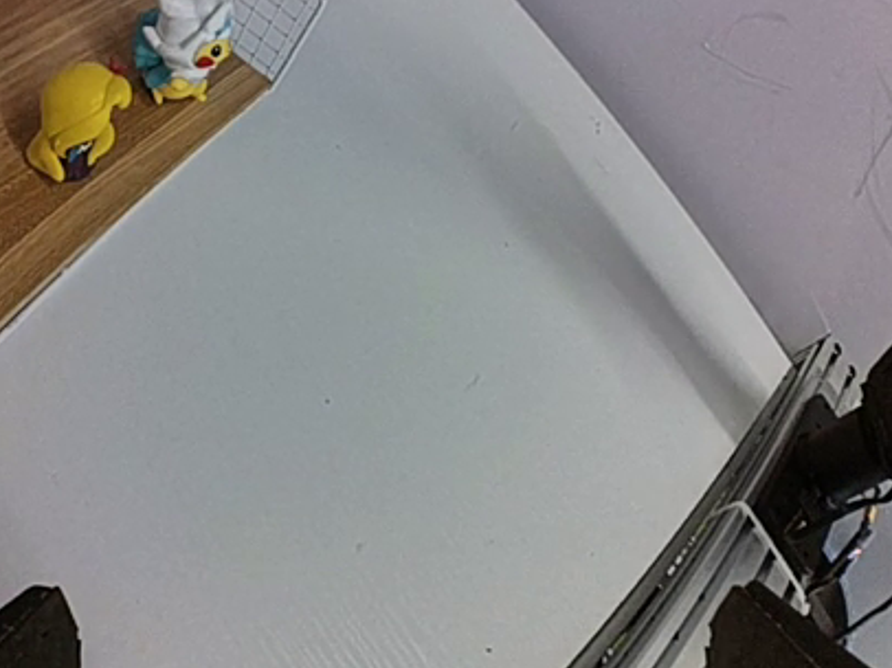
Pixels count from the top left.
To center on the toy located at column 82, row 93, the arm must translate left.
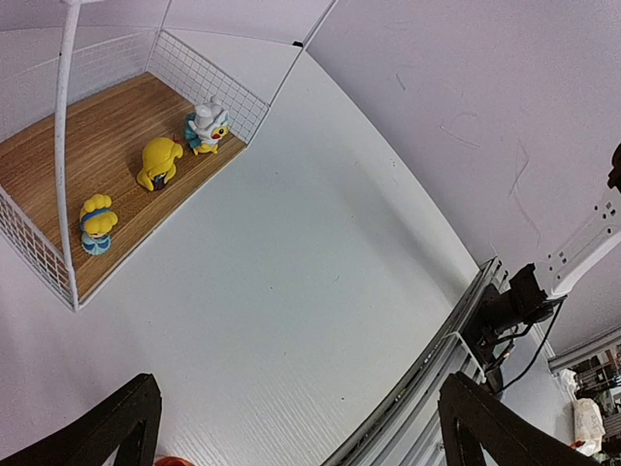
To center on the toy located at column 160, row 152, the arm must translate left.
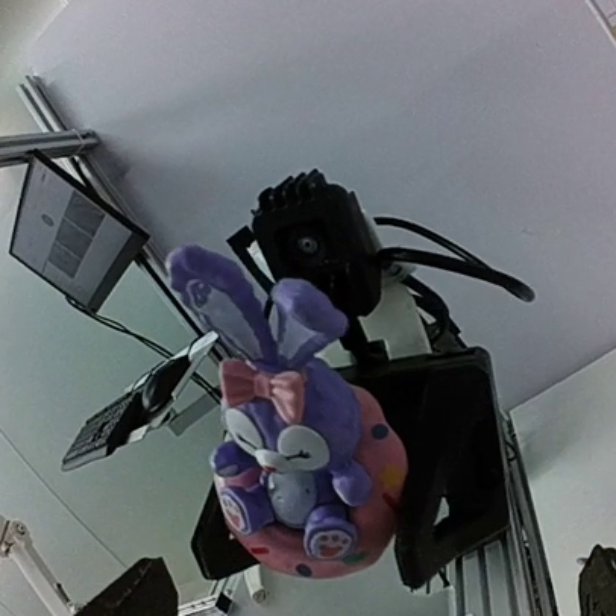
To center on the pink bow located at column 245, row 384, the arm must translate left.
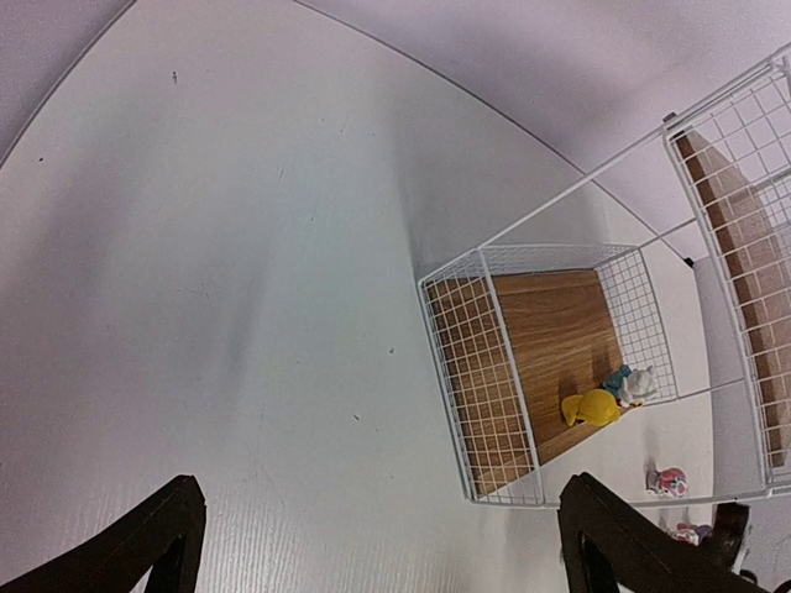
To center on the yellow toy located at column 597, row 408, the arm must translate right.
